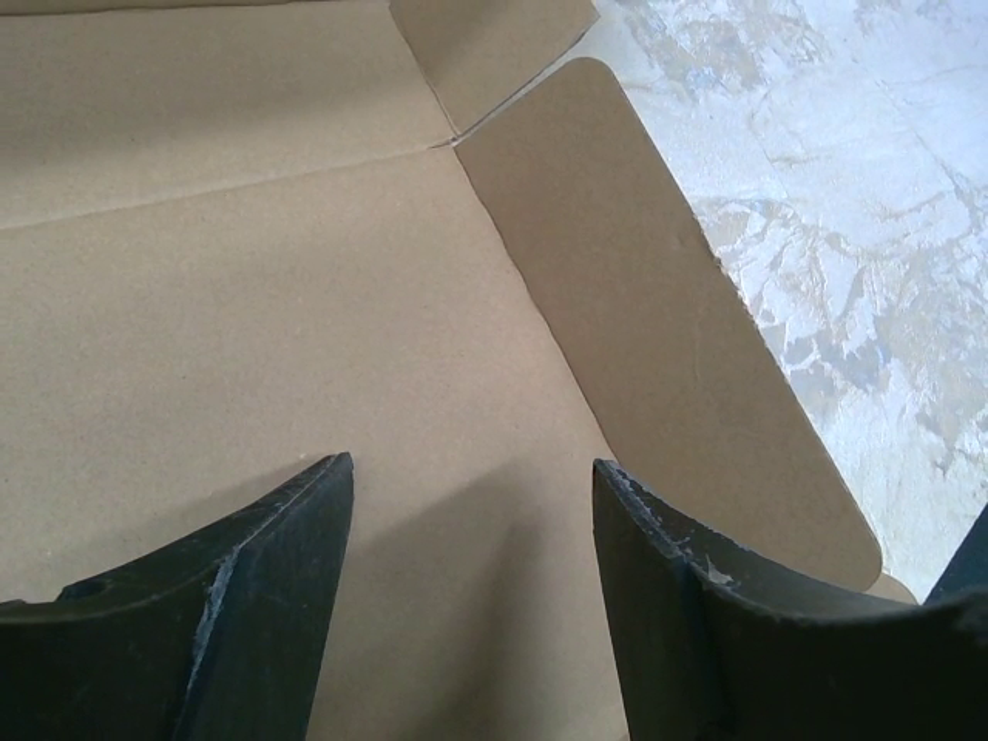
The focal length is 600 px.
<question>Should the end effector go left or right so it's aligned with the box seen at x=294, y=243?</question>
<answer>left</answer>
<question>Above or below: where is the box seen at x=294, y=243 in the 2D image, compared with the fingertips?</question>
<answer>above</answer>
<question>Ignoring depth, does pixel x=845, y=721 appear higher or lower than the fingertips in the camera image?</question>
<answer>lower</answer>
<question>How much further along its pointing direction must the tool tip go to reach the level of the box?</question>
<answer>around 59mm</answer>
